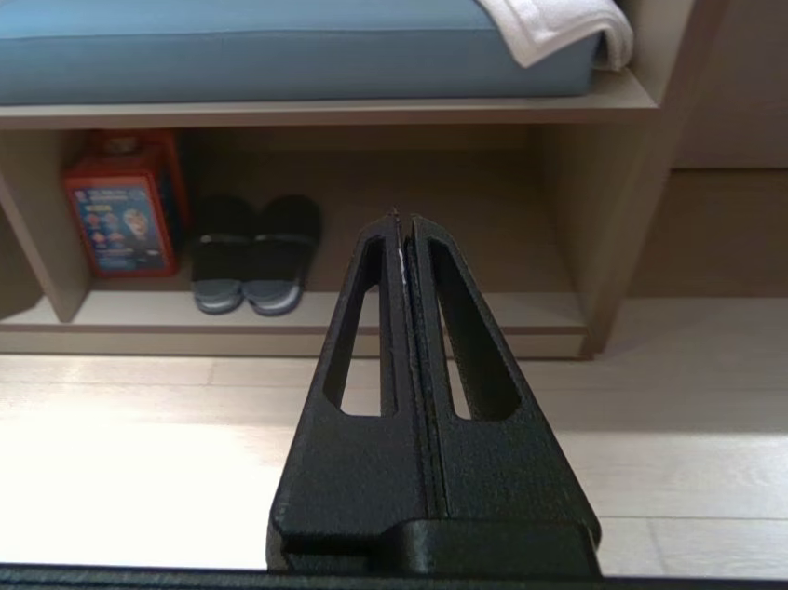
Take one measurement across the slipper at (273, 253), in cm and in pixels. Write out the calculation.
Physical span ≈ 10.2 cm
Endpoints: (251, 248), (311, 262)
Span in the image = √((311 − 251)² + (262 − 248)²) = 62 px
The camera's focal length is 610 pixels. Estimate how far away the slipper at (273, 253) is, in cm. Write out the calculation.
Distance = focal length × physical span ÷ span in the image = 610 × 10.2 ÷ 62 = 100.4 cm
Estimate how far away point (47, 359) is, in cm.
96.5
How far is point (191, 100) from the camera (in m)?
0.699
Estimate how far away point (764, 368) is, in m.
0.912
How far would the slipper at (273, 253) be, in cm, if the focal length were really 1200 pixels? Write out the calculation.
Distance = focal length × physical span ÷ span in the image = 1200 × 10.2 ÷ 62 = 197.4 cm
